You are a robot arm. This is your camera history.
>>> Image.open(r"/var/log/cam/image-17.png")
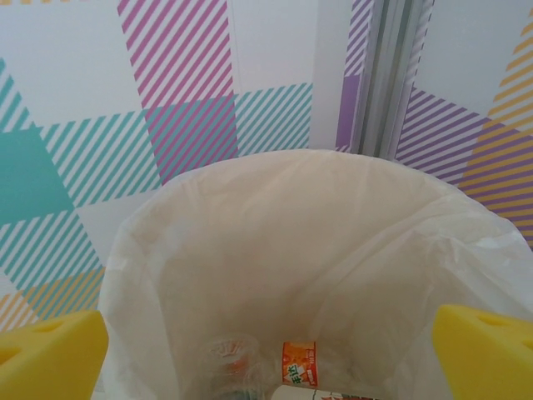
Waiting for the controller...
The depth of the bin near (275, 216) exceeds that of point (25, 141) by 0.074 m.
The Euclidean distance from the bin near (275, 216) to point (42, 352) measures 0.287 m.
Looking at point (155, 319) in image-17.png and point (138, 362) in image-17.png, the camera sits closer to point (138, 362) in image-17.png.
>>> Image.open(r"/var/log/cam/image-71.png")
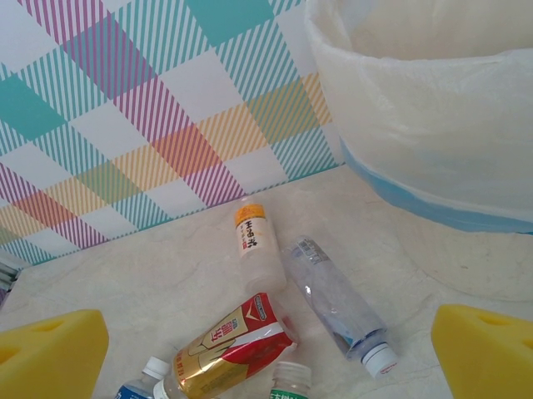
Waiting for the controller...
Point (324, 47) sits 0.196 m from the camera.
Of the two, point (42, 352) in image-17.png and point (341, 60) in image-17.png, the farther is point (341, 60) in image-17.png.
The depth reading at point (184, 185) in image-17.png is 0.272 m.
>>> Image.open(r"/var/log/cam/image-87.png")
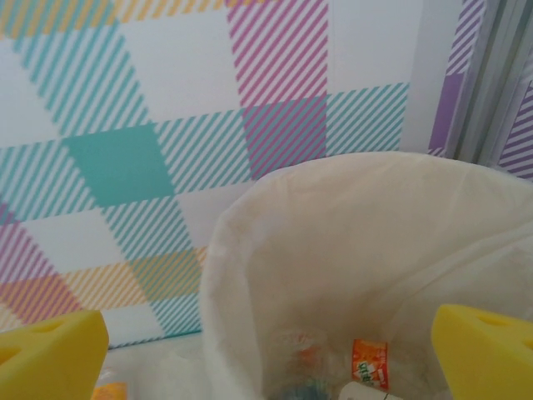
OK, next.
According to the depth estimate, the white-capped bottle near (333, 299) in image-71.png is 0.366 m from the camera.
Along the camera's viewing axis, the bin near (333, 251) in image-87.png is 0.374 m out.
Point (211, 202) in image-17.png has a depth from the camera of 0.302 m.
